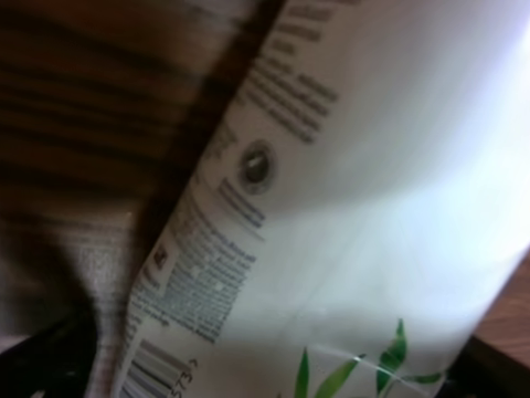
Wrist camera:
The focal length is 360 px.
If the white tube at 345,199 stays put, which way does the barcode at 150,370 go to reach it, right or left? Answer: right
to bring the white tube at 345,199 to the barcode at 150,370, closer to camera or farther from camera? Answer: farther
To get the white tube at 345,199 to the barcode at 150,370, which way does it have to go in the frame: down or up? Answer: down
